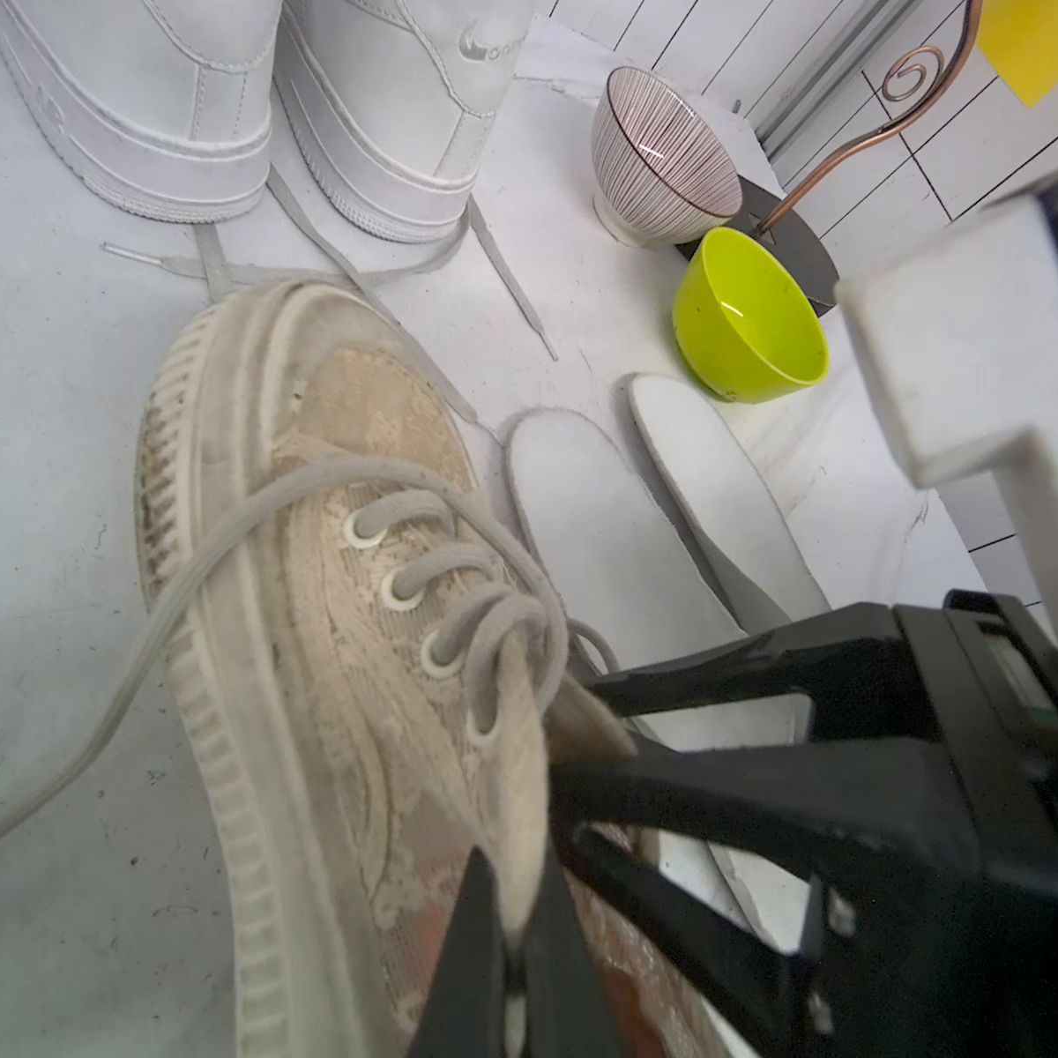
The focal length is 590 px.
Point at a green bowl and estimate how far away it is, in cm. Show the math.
Position in the image: (760, 361)
Opposite edges: (695, 253), (788, 392)
Span in the image = sqrt((788 - 695)^2 + (392 - 253)^2) = 167 px
Actual span ≈ 9.5 cm
Distance from the camera = focal length * actual span / span in the image = 590 * 9.5 / 167 = 33.6 cm
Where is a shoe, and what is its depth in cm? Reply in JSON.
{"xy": [143, 82], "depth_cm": 19.7}
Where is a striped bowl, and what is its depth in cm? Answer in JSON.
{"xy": [648, 189], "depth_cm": 35.9}
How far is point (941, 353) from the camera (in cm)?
8.4
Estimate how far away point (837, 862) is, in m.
0.09
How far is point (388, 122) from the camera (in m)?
0.25
